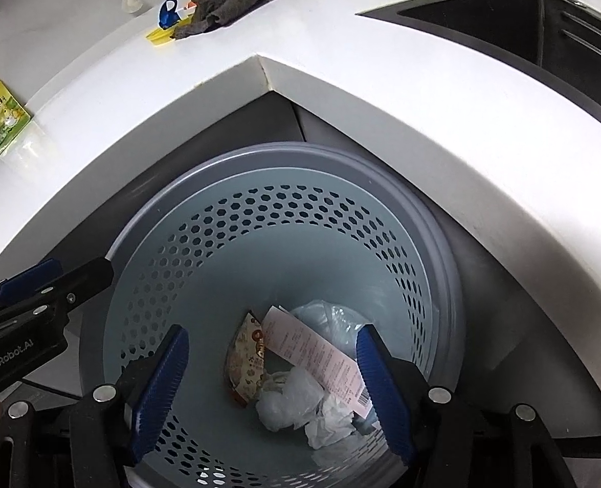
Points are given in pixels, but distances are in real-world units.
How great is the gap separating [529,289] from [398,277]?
0.441ft

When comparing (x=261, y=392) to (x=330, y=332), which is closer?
(x=261, y=392)

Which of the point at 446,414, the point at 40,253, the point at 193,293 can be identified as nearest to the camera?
the point at 446,414

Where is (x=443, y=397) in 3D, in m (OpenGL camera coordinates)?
(0.040, -0.041, -0.073)

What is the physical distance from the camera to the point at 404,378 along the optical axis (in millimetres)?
85

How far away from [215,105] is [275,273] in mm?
198

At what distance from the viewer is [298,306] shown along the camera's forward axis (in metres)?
0.399

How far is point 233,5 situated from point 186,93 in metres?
0.183

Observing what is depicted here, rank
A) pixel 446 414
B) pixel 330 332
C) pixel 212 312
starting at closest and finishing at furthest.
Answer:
pixel 446 414 < pixel 212 312 < pixel 330 332

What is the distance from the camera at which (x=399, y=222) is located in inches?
7.55

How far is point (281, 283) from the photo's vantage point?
1.205 feet

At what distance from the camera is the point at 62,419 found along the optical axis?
58mm

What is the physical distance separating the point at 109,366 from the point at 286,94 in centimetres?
25.0

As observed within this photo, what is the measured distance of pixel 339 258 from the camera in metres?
0.311

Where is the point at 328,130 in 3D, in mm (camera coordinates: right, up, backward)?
(24, 93, -246)

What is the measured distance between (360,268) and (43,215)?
286 mm

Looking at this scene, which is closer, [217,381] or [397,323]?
[397,323]

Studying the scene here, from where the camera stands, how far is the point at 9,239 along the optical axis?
18.1cm

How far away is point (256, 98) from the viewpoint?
245mm

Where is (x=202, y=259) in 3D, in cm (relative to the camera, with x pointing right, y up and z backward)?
(-9.8, -1.5, -30.7)

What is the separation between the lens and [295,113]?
0.283m

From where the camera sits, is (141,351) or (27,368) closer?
(27,368)

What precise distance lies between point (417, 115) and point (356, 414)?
0.306 metres
